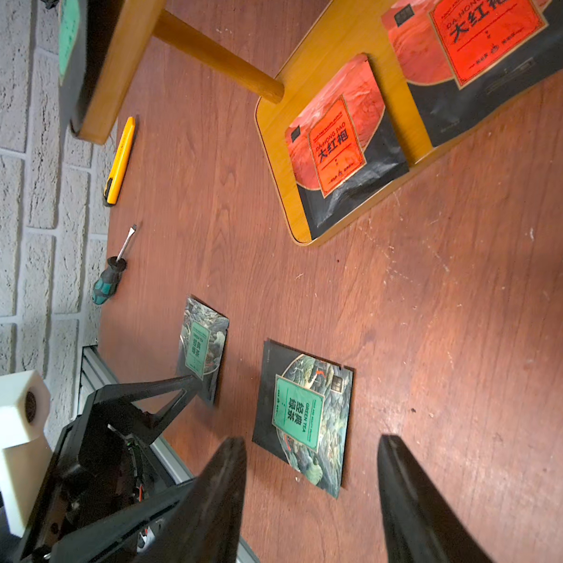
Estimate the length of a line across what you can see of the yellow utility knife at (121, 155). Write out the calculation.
Actual size: about 14.8 cm
Endpoints: (107, 206), (133, 117)
Size in pixels = sqrt((133 - 107)^2 + (206 - 117)^2) = 93 px
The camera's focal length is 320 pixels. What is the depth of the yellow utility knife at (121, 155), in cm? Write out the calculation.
Depth = focal length * actual size / size in pixels = 320 * 14.8 / 93 = 50.9 cm
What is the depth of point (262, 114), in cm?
26.5
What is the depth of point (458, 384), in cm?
16.7
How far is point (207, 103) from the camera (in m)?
0.348
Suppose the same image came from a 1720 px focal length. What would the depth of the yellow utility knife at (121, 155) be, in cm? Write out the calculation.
Depth = focal length * actual size / size in pixels = 1720 * 14.8 / 93 = 273.7 cm
